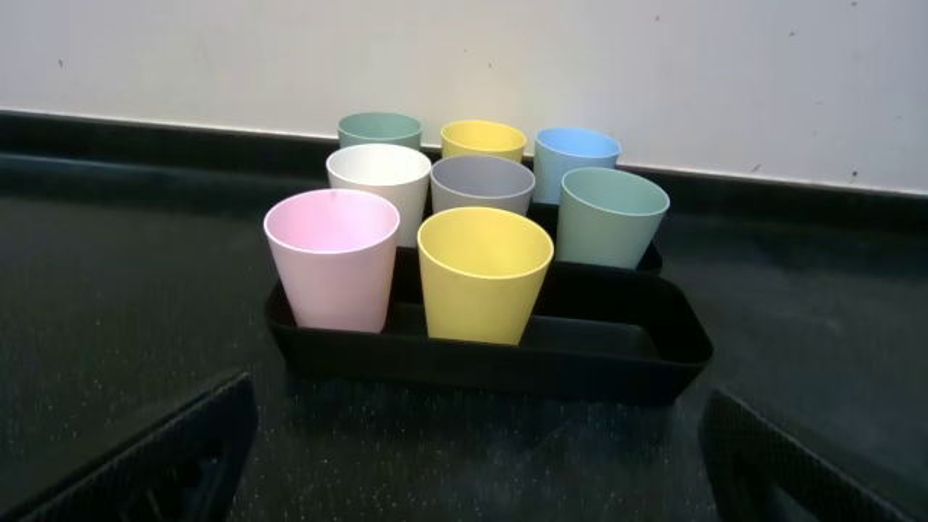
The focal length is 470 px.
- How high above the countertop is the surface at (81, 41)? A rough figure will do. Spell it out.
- twelve centimetres
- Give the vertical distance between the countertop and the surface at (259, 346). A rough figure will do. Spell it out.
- zero centimetres
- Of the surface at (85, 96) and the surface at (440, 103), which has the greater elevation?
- the surface at (440, 103)
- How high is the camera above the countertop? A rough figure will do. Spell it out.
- twenty-two centimetres
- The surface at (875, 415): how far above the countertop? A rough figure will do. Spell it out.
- zero centimetres
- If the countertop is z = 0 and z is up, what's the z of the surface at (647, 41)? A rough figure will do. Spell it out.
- seventeen centimetres
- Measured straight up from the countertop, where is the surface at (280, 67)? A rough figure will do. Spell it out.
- twelve centimetres
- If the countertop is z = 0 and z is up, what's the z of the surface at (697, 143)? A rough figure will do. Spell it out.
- eight centimetres
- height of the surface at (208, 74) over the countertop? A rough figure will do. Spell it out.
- ten centimetres
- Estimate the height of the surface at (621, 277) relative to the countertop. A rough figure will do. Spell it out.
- four centimetres
